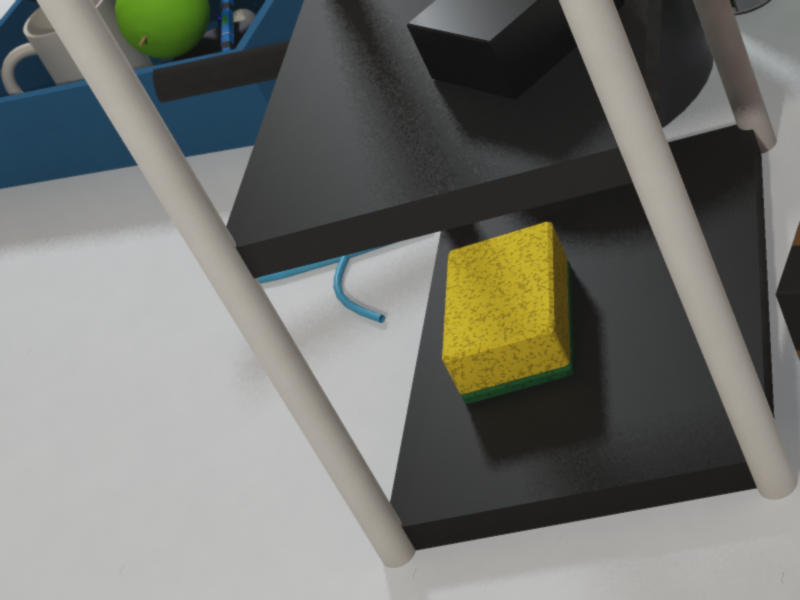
> What's the depth of the sponge @ x=508, y=314 in this frame?
~84.9 cm
> Which is the far one, the point at x=757, y=137 or the point at x=742, y=480?
the point at x=757, y=137
> Is the point at x=133, y=139 more remote from the camera than the point at x=366, y=515? Answer yes or no.
no
> The point at x=414, y=272 is further than the point at x=533, y=304 by how much?
~15.6 cm
